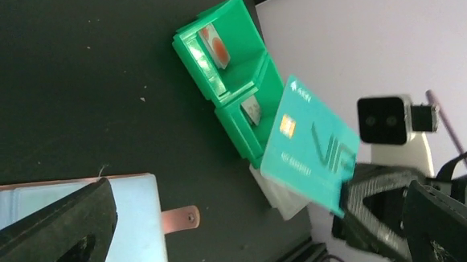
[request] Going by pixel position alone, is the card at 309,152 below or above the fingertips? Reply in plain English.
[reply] In the photo, the card at 309,152 is above the fingertips.
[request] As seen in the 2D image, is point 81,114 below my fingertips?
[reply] No.
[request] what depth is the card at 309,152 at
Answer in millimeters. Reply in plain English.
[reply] By my estimate, the card at 309,152 is 171mm from the camera.
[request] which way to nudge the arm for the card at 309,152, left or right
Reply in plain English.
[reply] With respect to the fingers, the card at 309,152 is located on the right.
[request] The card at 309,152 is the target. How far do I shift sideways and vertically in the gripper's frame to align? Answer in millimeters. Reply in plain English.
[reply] The sideways and vertical offset from the gripper's axis to the card at 309,152 is 26mm right and 32mm down.
